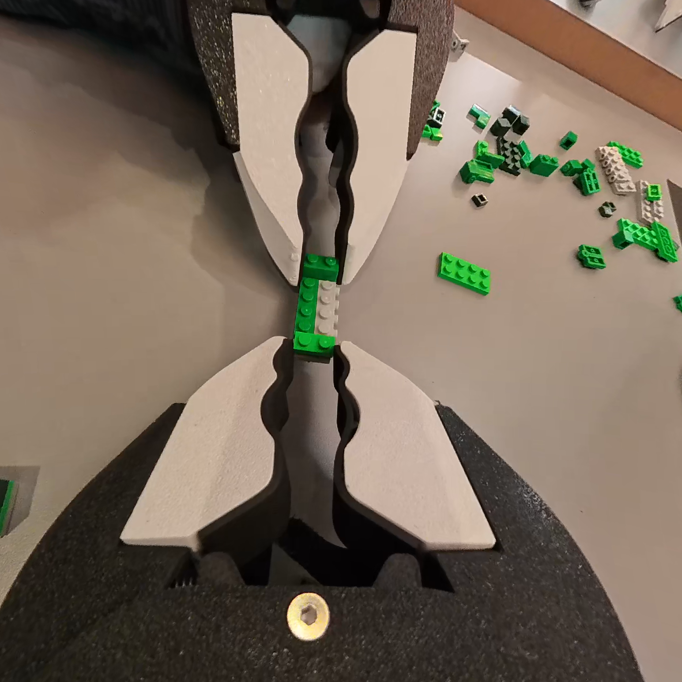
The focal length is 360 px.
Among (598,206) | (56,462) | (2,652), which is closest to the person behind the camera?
(2,652)

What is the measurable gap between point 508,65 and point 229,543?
426 mm

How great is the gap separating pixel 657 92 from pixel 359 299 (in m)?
0.416

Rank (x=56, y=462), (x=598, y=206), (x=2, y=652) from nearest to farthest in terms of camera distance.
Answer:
(x=2, y=652), (x=56, y=462), (x=598, y=206)

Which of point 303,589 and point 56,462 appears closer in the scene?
point 303,589

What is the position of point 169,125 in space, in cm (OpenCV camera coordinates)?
(-9.0, -11.0, 18.8)

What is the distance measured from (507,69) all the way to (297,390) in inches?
13.96

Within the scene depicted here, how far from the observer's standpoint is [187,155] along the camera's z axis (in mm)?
184

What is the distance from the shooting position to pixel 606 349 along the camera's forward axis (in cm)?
23.5

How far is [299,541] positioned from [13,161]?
0.200 m

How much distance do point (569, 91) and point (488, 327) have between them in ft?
0.968

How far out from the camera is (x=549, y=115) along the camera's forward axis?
33.4cm

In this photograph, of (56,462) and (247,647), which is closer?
(247,647)

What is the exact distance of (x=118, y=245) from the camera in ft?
0.495

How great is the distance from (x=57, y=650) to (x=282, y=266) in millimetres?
138

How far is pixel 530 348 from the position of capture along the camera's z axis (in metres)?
0.213

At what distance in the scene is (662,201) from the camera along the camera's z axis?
0.339m

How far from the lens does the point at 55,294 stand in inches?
5.25

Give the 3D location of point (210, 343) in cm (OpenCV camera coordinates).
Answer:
(-5.6, 0.2, 14.8)

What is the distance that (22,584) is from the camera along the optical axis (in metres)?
0.049

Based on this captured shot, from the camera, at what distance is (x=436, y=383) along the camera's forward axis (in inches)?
7.10

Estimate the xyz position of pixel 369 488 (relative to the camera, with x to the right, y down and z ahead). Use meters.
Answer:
(0.005, 0.030, 0.070)
